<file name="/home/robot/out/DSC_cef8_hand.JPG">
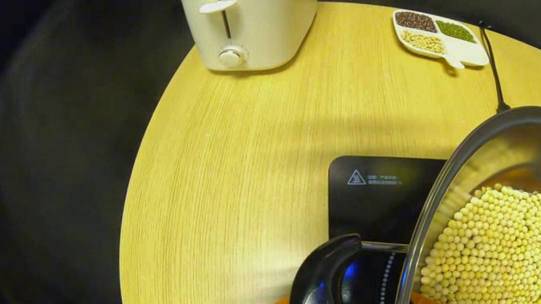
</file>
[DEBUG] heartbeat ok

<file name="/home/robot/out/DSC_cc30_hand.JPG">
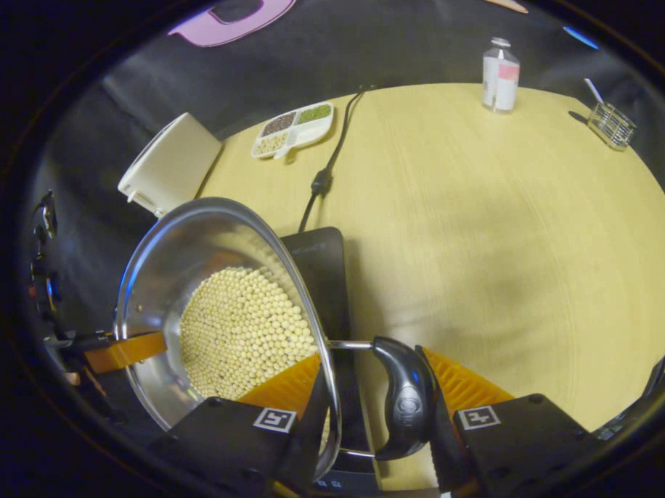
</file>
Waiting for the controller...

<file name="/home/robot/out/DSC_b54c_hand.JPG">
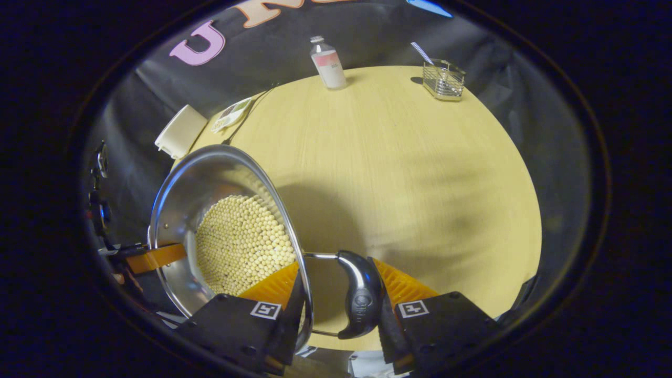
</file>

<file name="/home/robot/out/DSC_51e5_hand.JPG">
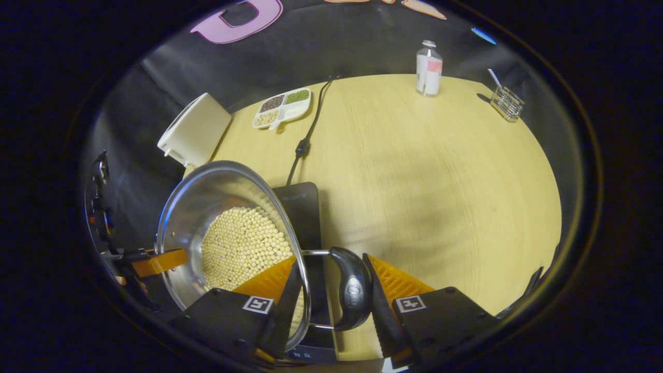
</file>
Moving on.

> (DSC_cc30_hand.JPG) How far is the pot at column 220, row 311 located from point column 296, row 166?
0.257 metres
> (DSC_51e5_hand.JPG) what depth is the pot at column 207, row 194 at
0.190 metres
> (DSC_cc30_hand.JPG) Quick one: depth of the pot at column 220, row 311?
0.206 metres
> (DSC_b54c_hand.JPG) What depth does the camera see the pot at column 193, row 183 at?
0.167 metres
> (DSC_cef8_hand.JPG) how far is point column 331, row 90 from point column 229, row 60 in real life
0.116 metres
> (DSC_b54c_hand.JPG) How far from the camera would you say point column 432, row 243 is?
0.187 metres
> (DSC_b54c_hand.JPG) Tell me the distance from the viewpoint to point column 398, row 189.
0.231 metres
